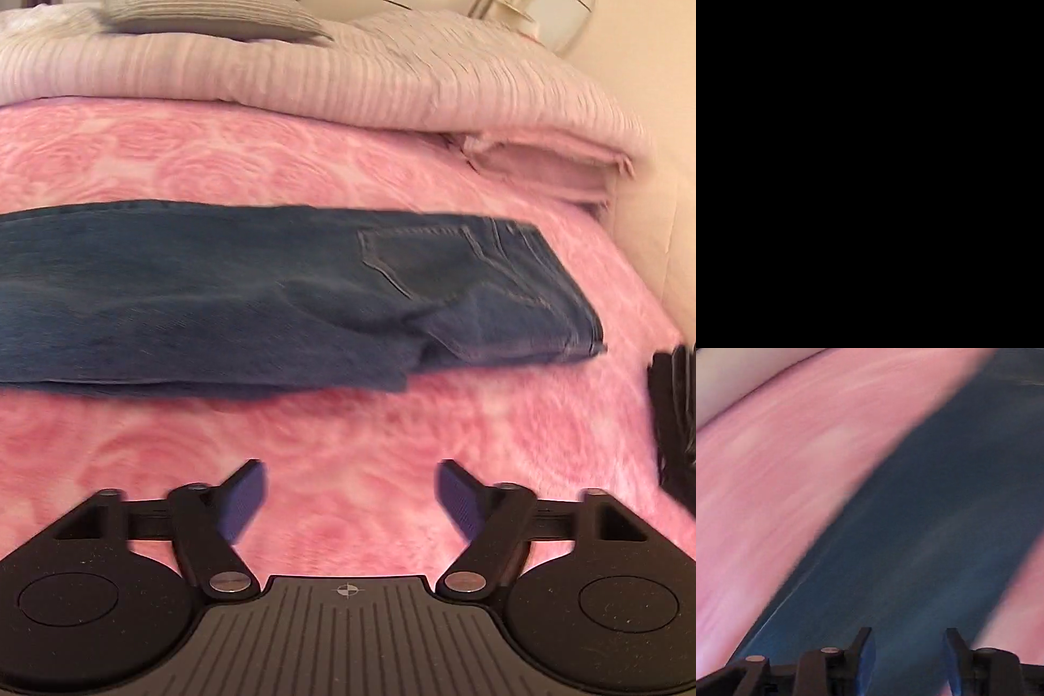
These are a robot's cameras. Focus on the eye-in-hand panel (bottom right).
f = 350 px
Tell me which of point (860, 537) and point (965, 685) is more distant from the lens. Reply in plain English.
Point (860, 537).
Tell me which of the jeans @ (963, 498) and point (1032, 680) is more distant from the lens. Reply in plain English.
The jeans @ (963, 498).
Tell me which of point (870, 538) and point (859, 422) is more distant from the lens. Reply in plain English.
Point (859, 422).
Tell me which of point (945, 686) and point (955, 407) is more distant from the lens. Reply in plain English.
Point (955, 407).
how far apart point (860, 537) and the jeans @ (963, 498)
Use inches. Reply in plain English.
Approximately 4.4 inches.
